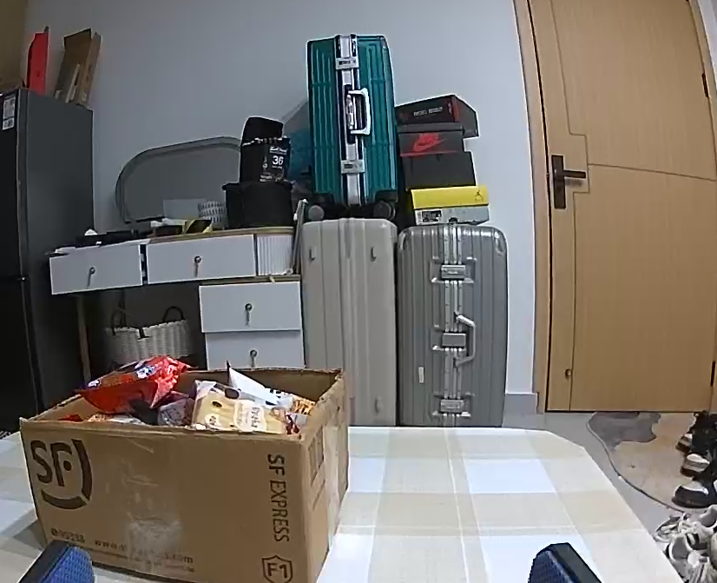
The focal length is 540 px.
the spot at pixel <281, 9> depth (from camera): 2.1 meters
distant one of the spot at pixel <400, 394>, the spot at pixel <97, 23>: The spot at pixel <97, 23>
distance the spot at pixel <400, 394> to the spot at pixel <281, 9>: 1.7 meters
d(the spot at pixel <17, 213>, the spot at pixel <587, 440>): 2.2 meters
